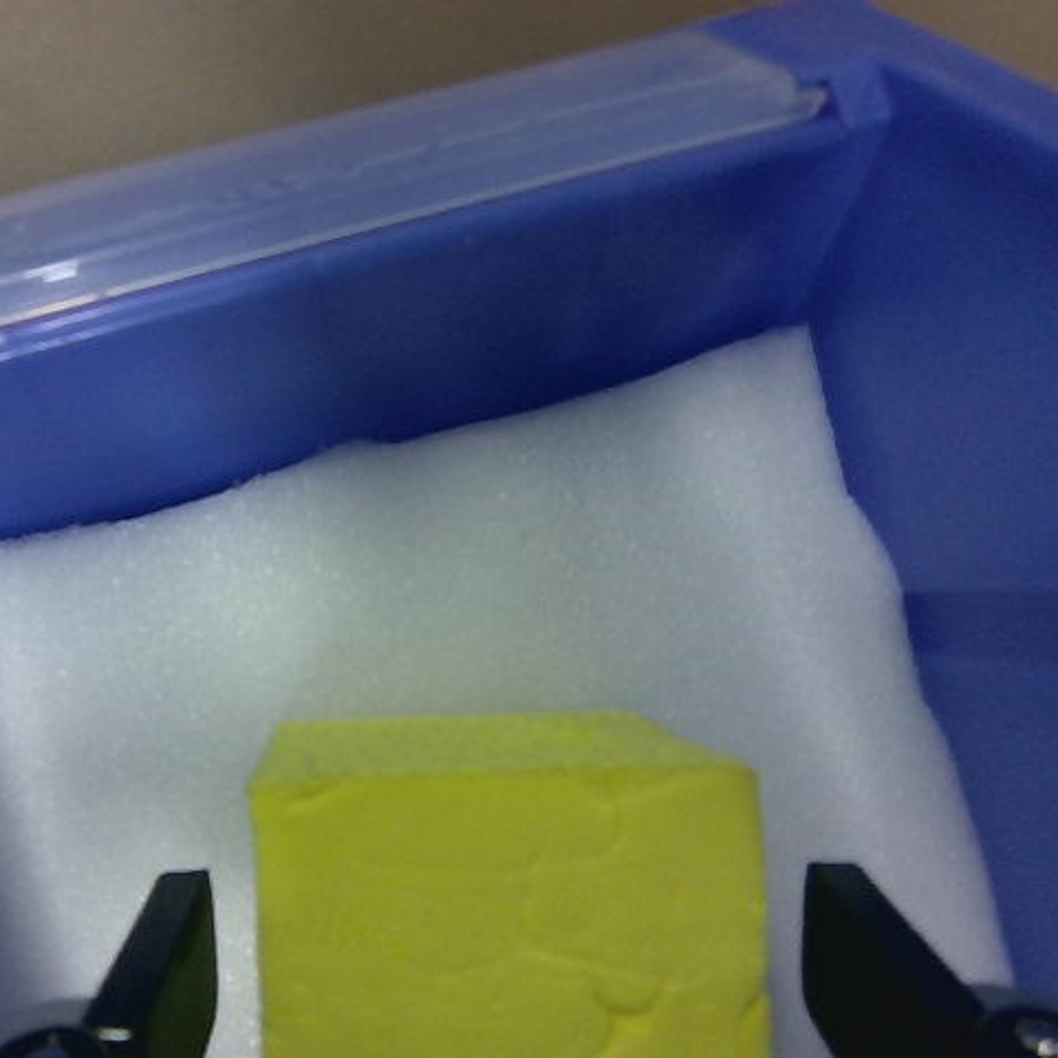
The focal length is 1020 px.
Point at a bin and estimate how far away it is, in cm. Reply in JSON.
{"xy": [124, 342], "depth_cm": 14.3}
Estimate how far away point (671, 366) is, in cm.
18.3
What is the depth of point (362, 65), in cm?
21.3
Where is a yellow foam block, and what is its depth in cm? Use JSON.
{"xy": [521, 882], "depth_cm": 11.4}
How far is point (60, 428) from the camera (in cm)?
15.5
